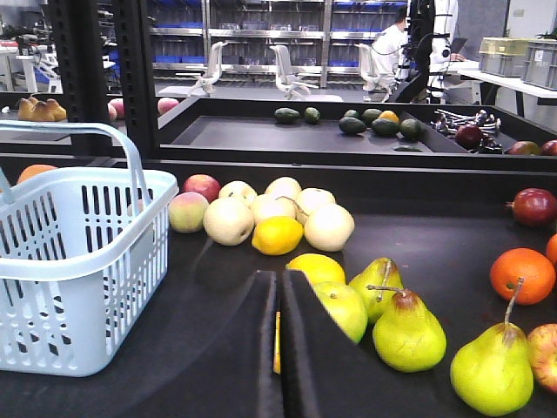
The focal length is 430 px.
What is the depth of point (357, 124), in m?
1.450
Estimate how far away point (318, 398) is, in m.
0.062
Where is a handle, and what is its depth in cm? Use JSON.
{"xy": [68, 128], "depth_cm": 45.5}
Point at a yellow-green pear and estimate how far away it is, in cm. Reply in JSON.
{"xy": [409, 334], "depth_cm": 44.9}
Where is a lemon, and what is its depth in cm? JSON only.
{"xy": [277, 234], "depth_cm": 68.2}
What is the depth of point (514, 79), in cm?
247.0
